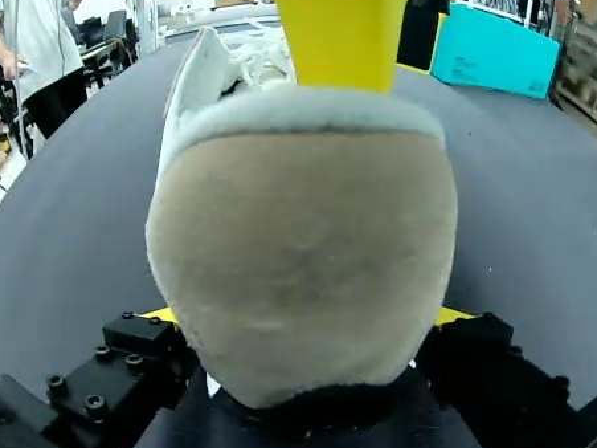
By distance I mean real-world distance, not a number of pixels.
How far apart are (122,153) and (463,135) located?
0.36 m

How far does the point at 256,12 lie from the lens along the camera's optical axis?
1289 mm

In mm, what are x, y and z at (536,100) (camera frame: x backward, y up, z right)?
(-370, 243, 491)

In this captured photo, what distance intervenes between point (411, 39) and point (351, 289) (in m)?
0.13

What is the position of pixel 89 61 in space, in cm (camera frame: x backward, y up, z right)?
(-112.0, 94.7, -130.7)

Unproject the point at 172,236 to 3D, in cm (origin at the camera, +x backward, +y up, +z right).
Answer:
(-4.9, -0.3, -2.4)

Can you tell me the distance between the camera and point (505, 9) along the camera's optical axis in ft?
5.88

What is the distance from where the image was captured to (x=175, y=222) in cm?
4.9

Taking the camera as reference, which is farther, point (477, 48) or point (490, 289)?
point (477, 48)

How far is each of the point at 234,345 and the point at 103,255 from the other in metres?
0.16

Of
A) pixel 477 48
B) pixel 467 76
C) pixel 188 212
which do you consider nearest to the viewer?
pixel 188 212

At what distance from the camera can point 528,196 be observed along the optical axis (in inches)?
7.24

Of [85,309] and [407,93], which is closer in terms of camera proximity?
[85,309]

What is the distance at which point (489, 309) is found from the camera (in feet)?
0.41

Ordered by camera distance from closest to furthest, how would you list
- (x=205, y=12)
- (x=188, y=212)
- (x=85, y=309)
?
(x=188, y=212)
(x=85, y=309)
(x=205, y=12)

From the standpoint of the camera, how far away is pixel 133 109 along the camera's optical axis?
12.88 inches

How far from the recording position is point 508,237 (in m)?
0.16

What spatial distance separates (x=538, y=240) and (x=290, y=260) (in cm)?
20.9

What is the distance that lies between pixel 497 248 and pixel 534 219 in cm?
6.2

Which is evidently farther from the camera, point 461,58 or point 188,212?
point 461,58

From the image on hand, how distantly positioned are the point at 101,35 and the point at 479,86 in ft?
16.21

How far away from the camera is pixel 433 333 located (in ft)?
0.25

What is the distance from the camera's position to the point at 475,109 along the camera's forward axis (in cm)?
30.1
